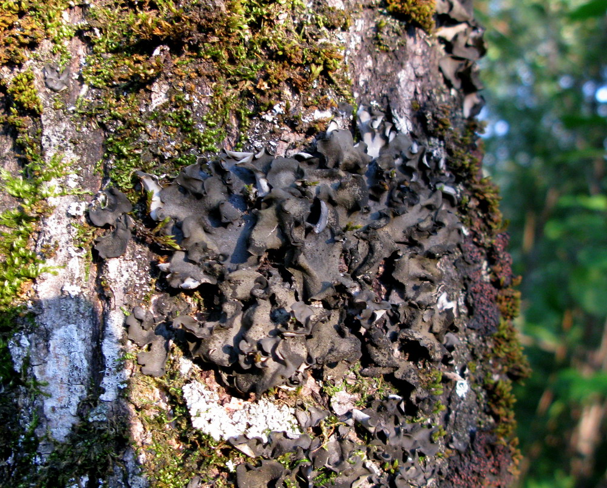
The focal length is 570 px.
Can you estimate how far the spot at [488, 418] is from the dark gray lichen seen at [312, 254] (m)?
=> 0.117 metres
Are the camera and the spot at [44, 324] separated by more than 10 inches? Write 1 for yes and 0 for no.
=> 0
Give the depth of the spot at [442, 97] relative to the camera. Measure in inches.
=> 10.3 inches
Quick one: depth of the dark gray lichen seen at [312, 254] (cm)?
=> 20.7 centimetres
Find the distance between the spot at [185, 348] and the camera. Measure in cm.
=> 20.2 centimetres
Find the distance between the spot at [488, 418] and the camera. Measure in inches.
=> 9.9 inches
